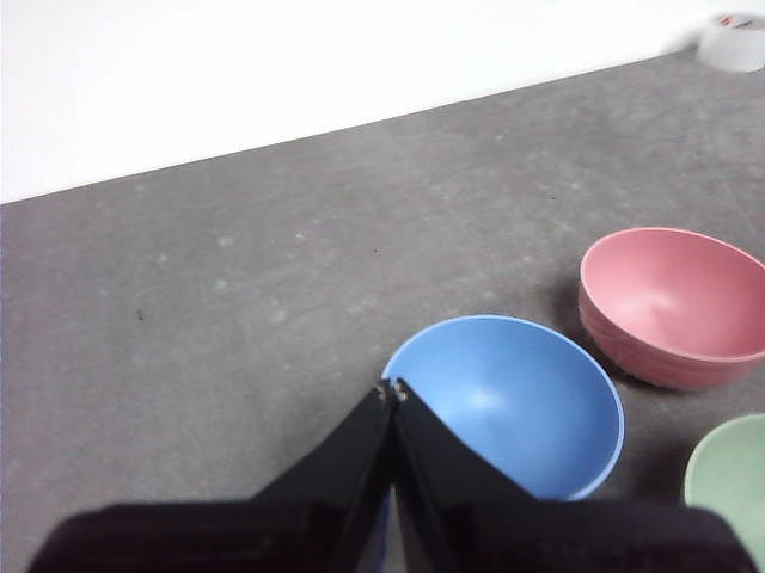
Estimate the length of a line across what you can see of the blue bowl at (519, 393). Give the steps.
True span ≈ 14.5 cm
Edges: (436, 325), (611, 468)
Apparent span = √((611 − 436)² + (468 − 325)²) = 226 px
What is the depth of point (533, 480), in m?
0.359
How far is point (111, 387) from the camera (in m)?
0.453
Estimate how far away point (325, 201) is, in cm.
66.5
